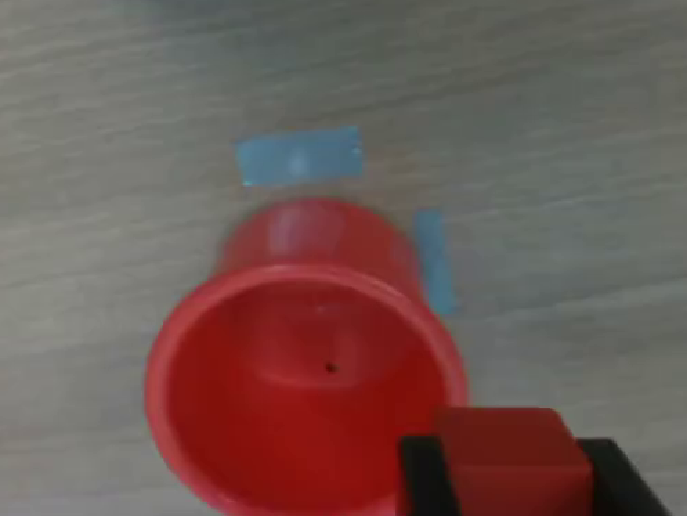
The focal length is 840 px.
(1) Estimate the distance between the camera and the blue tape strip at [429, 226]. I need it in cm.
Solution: 30.9 cm
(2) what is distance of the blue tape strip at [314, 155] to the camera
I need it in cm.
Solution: 30.0 cm
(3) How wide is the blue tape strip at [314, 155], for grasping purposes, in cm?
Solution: 1.9 cm
